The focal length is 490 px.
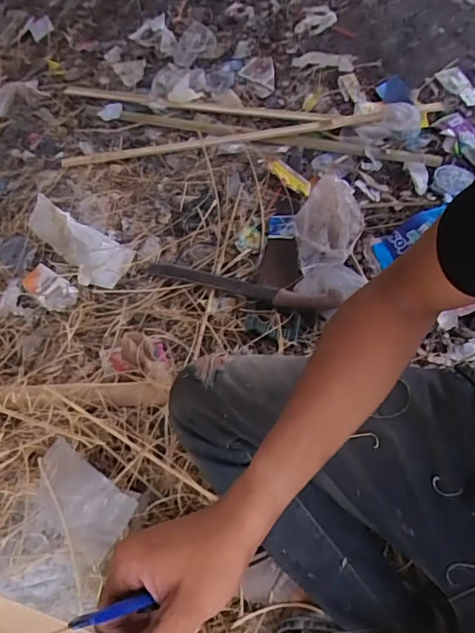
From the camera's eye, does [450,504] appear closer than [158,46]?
Yes

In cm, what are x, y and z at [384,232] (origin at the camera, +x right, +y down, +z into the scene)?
(29.5, -16.8, 96.8)

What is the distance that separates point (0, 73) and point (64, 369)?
1.029m

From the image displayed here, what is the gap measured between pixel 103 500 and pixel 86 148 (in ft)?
2.866

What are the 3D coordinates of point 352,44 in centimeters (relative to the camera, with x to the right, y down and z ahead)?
(29.7, -70.1, 125.1)

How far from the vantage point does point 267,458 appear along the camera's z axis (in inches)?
14.78

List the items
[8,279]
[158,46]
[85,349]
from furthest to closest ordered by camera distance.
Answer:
[158,46], [8,279], [85,349]

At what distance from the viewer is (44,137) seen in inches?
49.34

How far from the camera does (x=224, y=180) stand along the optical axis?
111.5 centimetres

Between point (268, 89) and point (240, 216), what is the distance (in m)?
0.439

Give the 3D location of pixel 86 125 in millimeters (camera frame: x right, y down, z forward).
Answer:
(-376, -479, 1245)

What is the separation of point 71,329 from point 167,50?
0.865 meters

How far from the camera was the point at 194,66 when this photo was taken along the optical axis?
4.323 feet

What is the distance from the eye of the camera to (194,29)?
52.60 inches

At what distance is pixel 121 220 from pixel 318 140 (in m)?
0.482

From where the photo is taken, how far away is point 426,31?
1.222 m

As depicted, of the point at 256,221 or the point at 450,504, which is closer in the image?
the point at 450,504

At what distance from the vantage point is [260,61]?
128.8 centimetres

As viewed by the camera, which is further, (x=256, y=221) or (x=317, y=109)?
(x=317, y=109)

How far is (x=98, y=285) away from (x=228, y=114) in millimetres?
556

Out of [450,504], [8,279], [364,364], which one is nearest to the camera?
[364,364]

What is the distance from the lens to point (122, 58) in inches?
53.83

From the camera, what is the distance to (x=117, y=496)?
0.642 m
